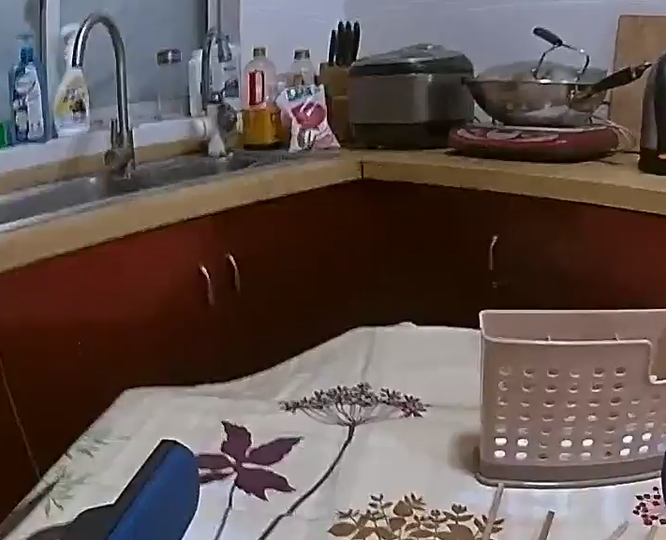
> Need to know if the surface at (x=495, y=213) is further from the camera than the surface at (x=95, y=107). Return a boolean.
False
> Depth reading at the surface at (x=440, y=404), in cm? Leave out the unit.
62.8
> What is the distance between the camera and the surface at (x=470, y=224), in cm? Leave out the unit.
105.5
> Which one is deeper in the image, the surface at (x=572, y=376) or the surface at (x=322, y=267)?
surface at (x=322, y=267)
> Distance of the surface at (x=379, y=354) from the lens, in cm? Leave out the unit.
78.2
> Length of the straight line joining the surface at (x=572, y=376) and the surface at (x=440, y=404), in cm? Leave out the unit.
22.6
